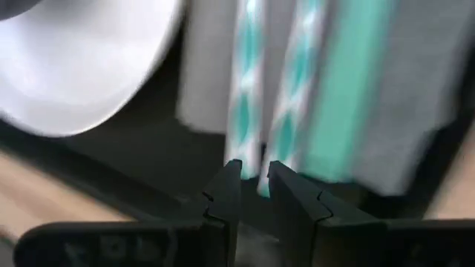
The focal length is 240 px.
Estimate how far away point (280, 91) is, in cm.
11.0
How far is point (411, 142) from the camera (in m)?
0.092
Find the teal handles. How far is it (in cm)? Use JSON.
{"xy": [249, 141], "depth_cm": 12.4}
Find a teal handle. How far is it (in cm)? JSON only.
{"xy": [247, 165], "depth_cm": 12.7}
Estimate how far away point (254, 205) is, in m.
0.144
